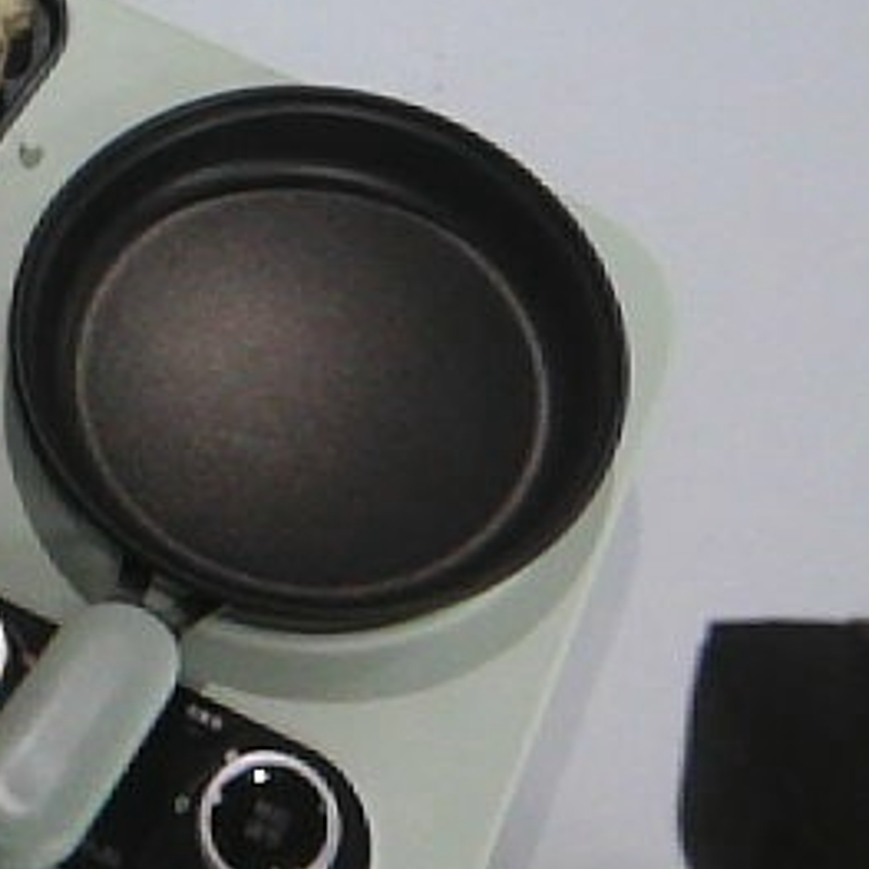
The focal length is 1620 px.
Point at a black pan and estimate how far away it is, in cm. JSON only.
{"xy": [322, 341], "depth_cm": 44.6}
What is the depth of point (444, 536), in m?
0.417
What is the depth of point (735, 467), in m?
0.506
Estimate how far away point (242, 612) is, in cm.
39.0
